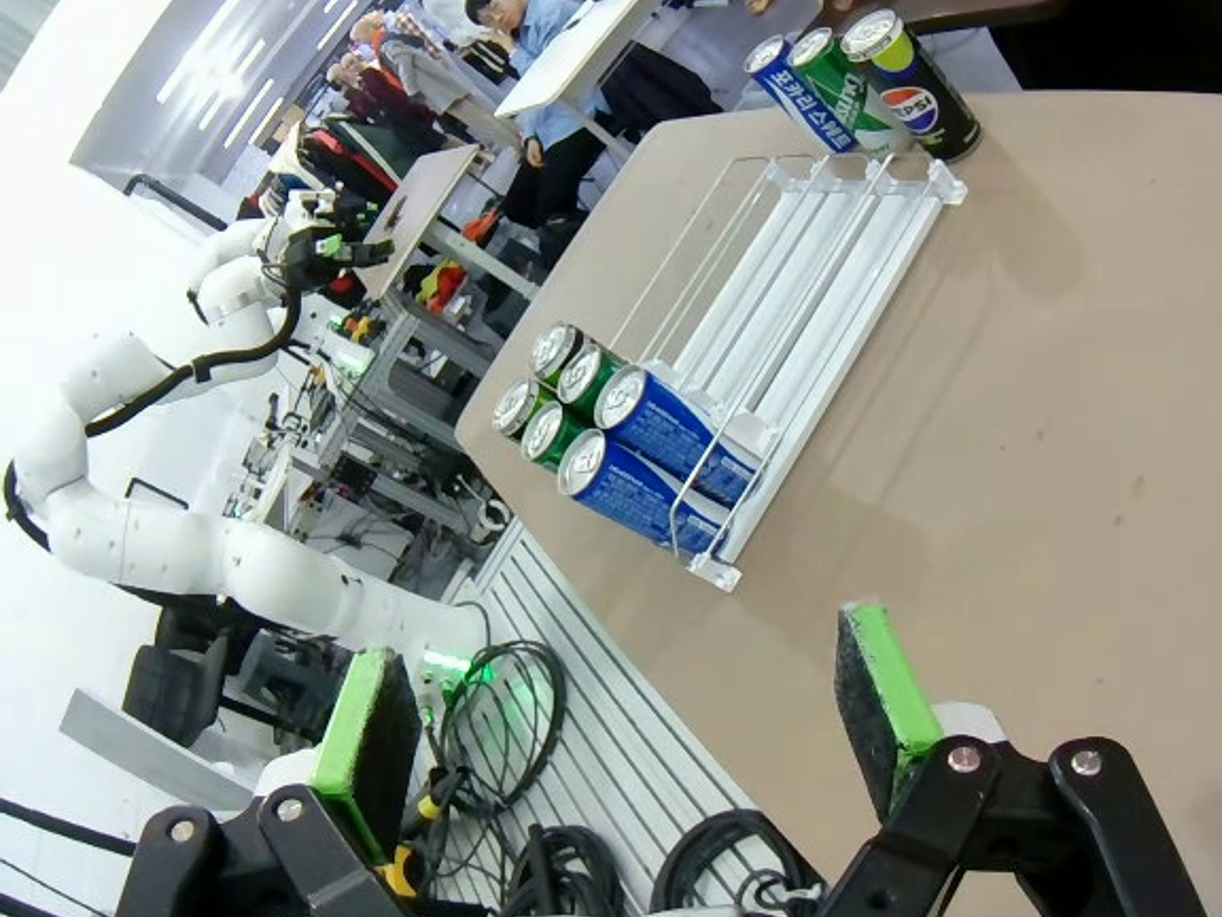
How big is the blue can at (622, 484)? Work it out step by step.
Actual size ≈ 12.8 cm
Opposite edges: (565, 453), (717, 536)
Apparent size = √((717 - 565)² + (536 - 453)²) = 173 px
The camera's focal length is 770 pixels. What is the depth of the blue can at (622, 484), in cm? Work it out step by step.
Depth = focal length · actual size / apparent size = 770 · 12.8 / 173 = 57.0 cm
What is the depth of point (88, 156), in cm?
340.8
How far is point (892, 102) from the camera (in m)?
0.550
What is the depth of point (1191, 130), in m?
0.429
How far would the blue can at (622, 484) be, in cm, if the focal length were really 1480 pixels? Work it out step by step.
Depth = focal length · actual size / apparent size = 1480 · 12.8 / 173 = 109.5 cm
